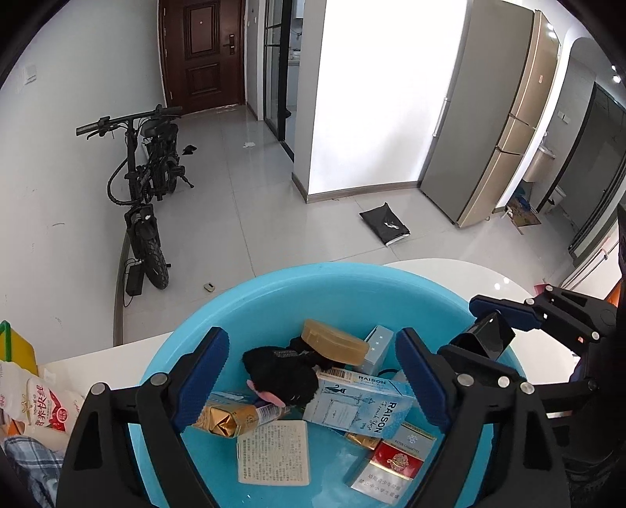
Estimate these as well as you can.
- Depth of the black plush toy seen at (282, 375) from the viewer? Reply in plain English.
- 153 mm or so.
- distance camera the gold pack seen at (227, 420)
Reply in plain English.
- 116 mm.
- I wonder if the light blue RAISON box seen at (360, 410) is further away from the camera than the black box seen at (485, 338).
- Yes
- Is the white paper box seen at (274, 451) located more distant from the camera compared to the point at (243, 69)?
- No
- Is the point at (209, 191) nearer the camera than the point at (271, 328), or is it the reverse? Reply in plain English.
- The nearer one is the point at (271, 328).
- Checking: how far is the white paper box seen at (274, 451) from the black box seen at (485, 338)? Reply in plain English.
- About 171 mm.
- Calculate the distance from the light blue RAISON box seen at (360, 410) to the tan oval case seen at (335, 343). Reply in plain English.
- Roughly 66 mm in a straight line.
